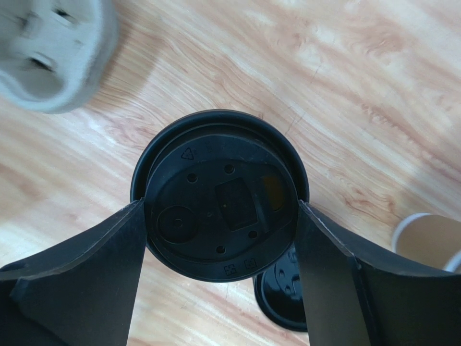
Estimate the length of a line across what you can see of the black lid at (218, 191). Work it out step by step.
Real size ≈ 8.2 cm
Endpoints: (189, 276), (246, 113)
Size in pixels = √((246 - 189)² + (276 - 113)²) = 173 px
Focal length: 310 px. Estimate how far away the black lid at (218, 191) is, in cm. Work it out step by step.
Depth = focal length · real size / size in pixels = 310 · 8.2 / 173 = 14.7 cm
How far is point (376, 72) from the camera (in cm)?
28.9
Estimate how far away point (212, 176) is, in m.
0.139
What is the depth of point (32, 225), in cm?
31.5
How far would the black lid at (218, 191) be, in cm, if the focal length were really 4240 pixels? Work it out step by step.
Depth = focal length · real size / size in pixels = 4240 · 8.2 / 173 = 201.0 cm
